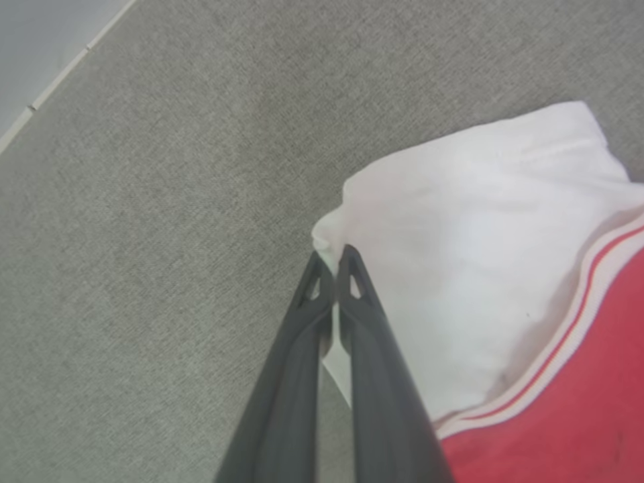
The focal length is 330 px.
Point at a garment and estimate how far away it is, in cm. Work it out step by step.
Pixel: (470, 215)
Edges: (434, 140), (558, 321)
Size in pixels = sqrt((558 - 434)^2 + (321 - 140)^2) = 219 px
Actual size ≈ 9.1 cm
Depth = focal length * actual size / size in pixels = 330 * 9.1 / 219 = 13.7 cm
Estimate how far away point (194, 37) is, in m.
0.137
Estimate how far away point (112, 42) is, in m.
0.140
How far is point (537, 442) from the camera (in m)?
0.146
